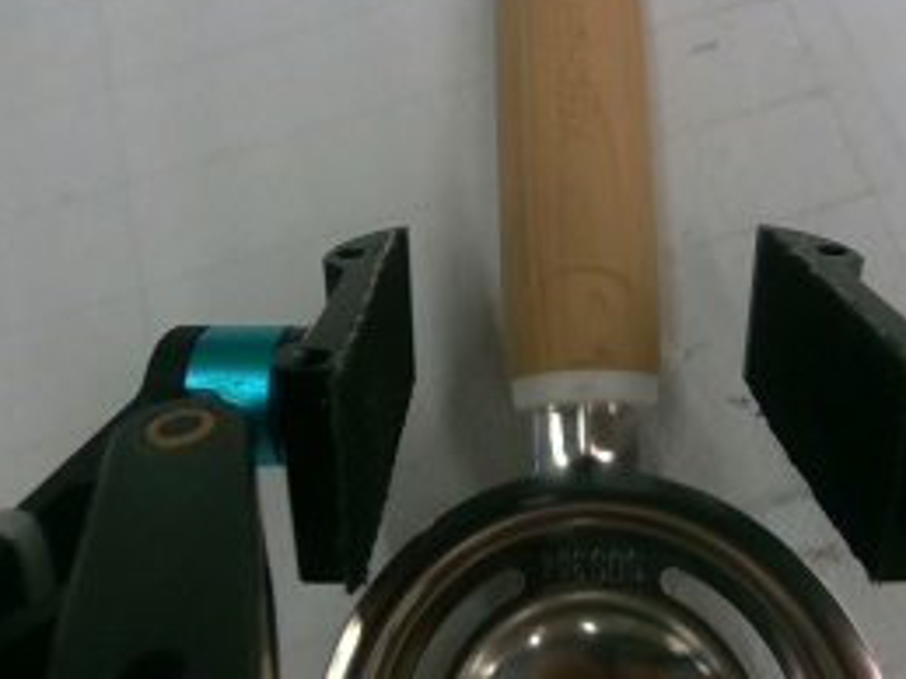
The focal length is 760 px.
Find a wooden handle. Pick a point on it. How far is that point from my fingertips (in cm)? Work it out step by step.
Where the fingertips would meet: at (563, 302), depth ≈ 11.2 cm
Wooden handle: at (575, 138), depth ≈ 10.9 cm
Ahead = object depth - fingertip depth = 10.9 - 11.2 = -0.3 cm
Right of the fingertips ≈ 0.2 cm
Down from the fingertips ≈ -2.4 cm
Straight-line distance = sqrt(ahead^2 + right^2 + down^2) = sqrt((-0.3)^2 + 0.2^2 + (-2.4)^2) = 2.4 cm
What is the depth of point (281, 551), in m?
0.095
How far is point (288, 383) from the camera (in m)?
0.069
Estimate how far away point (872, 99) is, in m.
0.124
